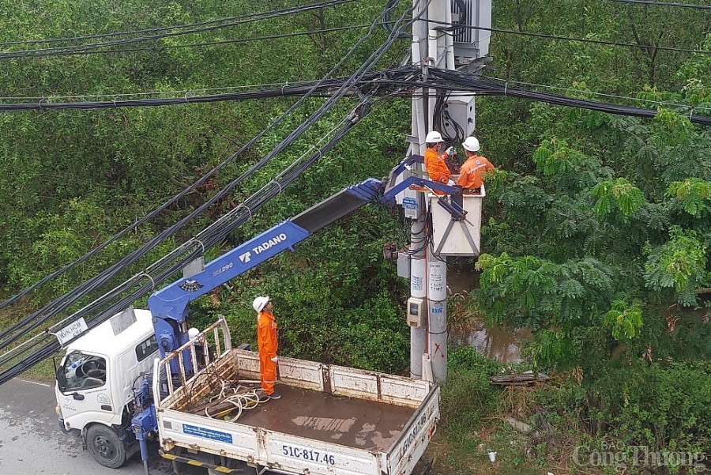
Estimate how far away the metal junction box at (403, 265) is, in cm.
978.1
